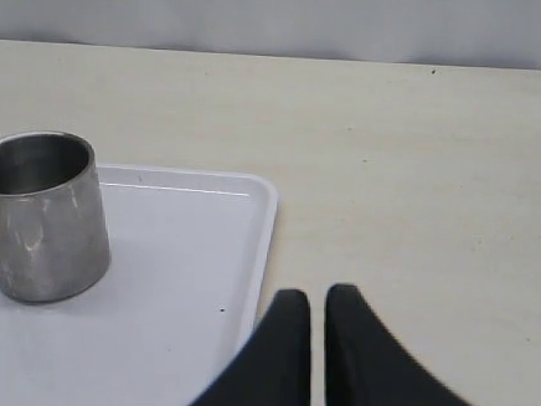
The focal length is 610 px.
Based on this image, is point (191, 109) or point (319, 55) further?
point (319, 55)

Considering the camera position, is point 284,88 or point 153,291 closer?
point 153,291

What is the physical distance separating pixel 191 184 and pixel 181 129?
3.73 inches

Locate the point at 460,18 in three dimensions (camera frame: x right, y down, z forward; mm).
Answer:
(216, -210, 686)

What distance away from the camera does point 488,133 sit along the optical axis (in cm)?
57.8

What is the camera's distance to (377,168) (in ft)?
1.708

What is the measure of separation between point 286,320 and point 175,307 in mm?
288

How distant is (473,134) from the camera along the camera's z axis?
57.5 centimetres

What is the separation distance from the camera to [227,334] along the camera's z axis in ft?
1.210

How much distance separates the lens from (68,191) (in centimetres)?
35.8

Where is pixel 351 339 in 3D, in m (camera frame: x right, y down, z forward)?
(0.013, 0.021, 0.096)

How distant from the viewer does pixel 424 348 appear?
35.8 centimetres

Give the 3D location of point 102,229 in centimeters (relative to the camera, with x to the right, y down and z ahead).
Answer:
(-10.8, 1.7, 40.0)

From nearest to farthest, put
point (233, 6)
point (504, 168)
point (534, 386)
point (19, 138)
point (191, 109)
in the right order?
1. point (534, 386)
2. point (19, 138)
3. point (504, 168)
4. point (191, 109)
5. point (233, 6)

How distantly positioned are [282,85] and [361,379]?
59.5cm

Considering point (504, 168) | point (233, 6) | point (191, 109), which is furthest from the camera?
point (233, 6)

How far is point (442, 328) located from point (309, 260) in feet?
0.325

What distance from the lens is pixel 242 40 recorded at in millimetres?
748

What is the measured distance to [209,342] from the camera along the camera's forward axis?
0.364 meters

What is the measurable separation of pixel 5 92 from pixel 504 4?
1.747 feet

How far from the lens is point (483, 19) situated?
683mm

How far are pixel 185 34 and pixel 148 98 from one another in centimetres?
17.0

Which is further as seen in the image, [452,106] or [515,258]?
[452,106]
